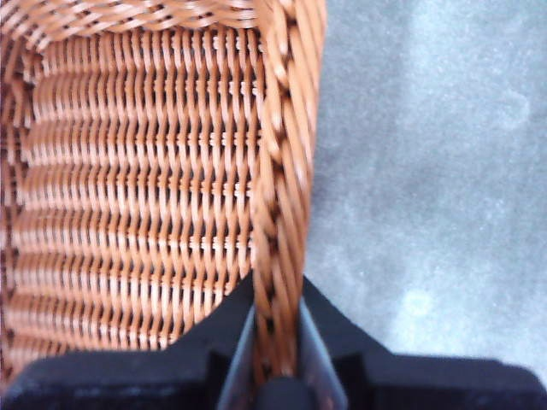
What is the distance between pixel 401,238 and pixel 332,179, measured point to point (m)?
0.038 m
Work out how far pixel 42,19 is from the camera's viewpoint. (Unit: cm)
18.5 cm
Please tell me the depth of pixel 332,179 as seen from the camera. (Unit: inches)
6.6 in
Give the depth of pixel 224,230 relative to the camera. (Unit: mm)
172 mm
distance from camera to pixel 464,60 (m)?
0.154 m
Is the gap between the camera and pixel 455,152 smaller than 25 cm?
yes
